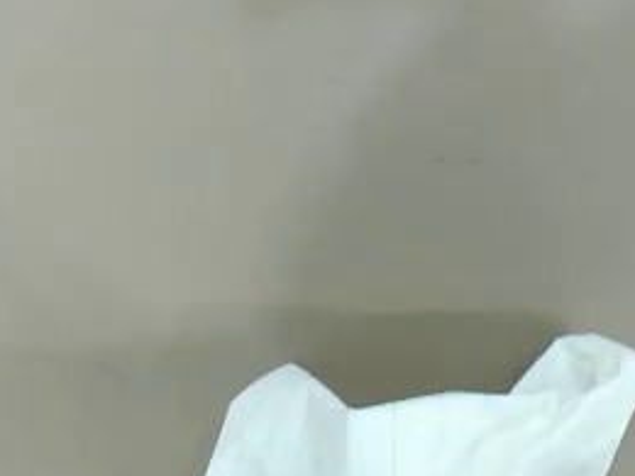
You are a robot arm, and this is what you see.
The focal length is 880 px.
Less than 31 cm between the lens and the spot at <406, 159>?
yes

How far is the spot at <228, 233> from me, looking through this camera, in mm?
172

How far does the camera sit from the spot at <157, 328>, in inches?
7.1

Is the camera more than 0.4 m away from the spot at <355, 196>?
no

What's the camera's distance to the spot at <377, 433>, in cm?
13.9

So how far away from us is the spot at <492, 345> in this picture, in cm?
17.0

